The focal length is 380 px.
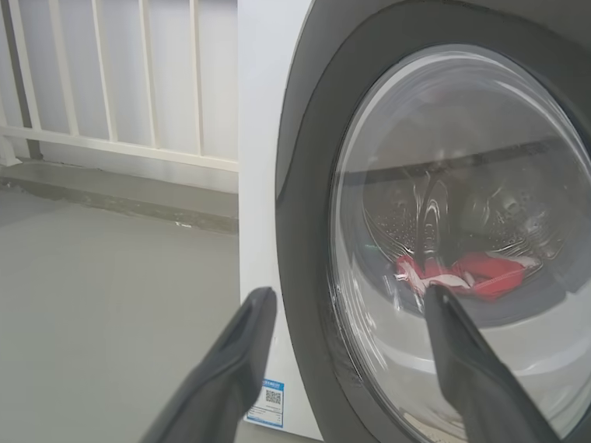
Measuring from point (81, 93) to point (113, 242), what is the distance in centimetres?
56.7

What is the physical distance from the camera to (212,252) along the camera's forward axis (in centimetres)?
135.9

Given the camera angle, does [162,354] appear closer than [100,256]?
Yes

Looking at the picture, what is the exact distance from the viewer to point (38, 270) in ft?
3.99

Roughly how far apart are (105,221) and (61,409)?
3.238 feet

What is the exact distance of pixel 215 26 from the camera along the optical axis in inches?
51.64

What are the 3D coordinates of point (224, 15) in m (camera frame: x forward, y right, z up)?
(1.287, -0.218, 0.644)

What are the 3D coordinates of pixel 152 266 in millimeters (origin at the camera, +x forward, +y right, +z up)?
(1257, -447, -149)

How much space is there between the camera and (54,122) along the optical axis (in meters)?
1.62

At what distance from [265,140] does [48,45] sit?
143.3 cm

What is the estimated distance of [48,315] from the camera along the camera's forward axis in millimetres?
997

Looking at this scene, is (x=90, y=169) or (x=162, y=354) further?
(x=90, y=169)

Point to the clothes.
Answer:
(473, 271)

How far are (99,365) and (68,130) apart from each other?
43.98 inches

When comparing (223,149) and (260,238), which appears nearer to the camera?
(260,238)

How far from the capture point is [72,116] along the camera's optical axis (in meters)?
1.57

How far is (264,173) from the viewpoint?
0.48 metres

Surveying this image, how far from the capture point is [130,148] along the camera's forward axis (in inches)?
61.06
